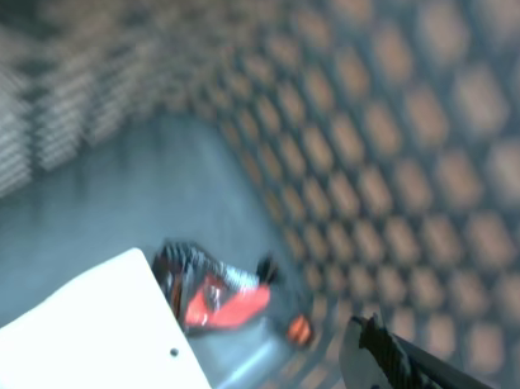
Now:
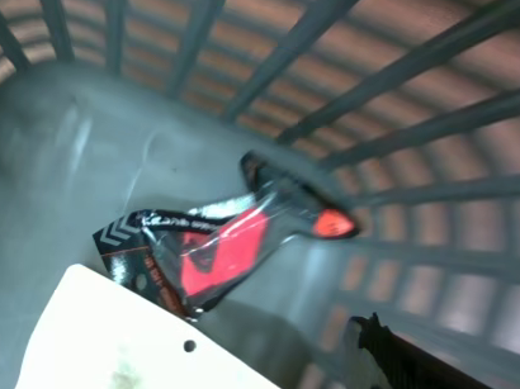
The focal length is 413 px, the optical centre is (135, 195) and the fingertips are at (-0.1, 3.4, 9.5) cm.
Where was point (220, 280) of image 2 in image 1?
[212, 321]
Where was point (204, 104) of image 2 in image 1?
[273, 209]
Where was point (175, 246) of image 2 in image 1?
[198, 281]
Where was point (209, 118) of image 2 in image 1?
[265, 218]
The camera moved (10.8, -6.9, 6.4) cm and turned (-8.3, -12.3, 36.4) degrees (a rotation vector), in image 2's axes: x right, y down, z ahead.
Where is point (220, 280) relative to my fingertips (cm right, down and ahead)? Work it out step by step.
Same point in image 1: (212, 321)
Lens distortion: small
Corrected for the turn = (212, 321) rotated by (8.3, 12.3, -36.4) degrees = (347, 167)
Disparity in x = 347 - 220 = 127 px
Pixels from centre = 347 - 135 = 212 px
Depth = (focal length * move right - pixels from centre * move ahead) / disparity = (413 * 10.8 - 212 * 6.4) / 127 = (4460.4 - 1356.8) / 127 = 3103.6 / 127 = 24.4 cm
Right of the camera = (x - centre x) * depth / focal length = (220 - 135) * 24.4 / 413 = 5.0 cm
Down from the camera = (y - centre y) * depth / focal length = (280 - 195) * 24.4 / 413 = 5.0 cm
Offset = (right, down, depth) - fingertips = (5.0, 5.0, 24.4) - (-0.1, 3.4, 9.5) = (5.1, 1.6, 14.9) cm
Would the fingertips close on that exact spot? no
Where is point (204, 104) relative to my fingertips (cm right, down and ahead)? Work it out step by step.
Same point in image 1: (273, 209)
Lens distortion: small
Corrected for the turn = (273, 209) rotated by (8.3, 12.3, -36.4) degrees = (338, 26)
Disparity in x = 338 - 204 = 134 px
Pixels from centre = 338 - 135 = 203 px
Depth = (focal length * move right - pixels from centre * move ahead) / disparity = (413 * 10.8 - 203 * 6.4) / 134 = (4460.4 - 1299.2) / 134 = 3161.2 / 134 = 23.6 cm
Right of the camera = (x - centre x) * depth / focal length = (204 - 135) * 23.6 / 413 = 3.9 cm
Down from the camera = (y - centre y) * depth / focal length = (104 - 195) * 23.6 / 413 = -5.2 cm
Offset = (right, down, depth) - fingertips = (3.9, -5.2, 23.6) - (-0.1, 3.4, 9.5) = (4.0, -8.6, 14.1) cm
Would the fingertips close on that exact spot? no
